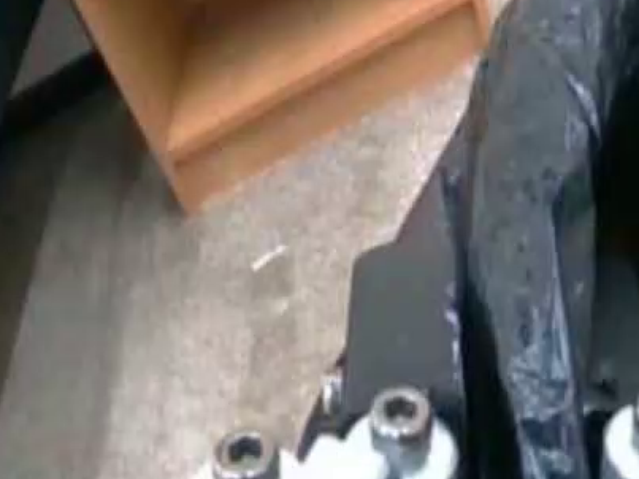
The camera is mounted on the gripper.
Depth to the point at column 309, row 56, please. Report lengths in cm. Roughly is fine. Just the number.
Answer:
90
Depth estimate for the point at column 37, row 165, please. Report lengths in cm. Roughly is fine. Just the number.
Answer:
121
Please estimate how far the point at column 538, row 406 lies from the point at column 592, row 21. Report lengths in cm. Roughly is fine. Just the number.
Answer:
5
Which is the far one, the point at column 592, row 21 or the point at column 138, row 325?
Answer:
point at column 138, row 325
Less than 18 cm from the camera: is that where the point at column 589, row 452 is? Write 1 for yes and 0 for no.
Answer:
1
Report the depth value at the point at column 550, row 194. Report lengths in cm. Roughly is fine. Just the number.
Answer:
10
The point at column 538, row 406 — depth, in cm? Roughly is fine. Just the number.
Answer:
9
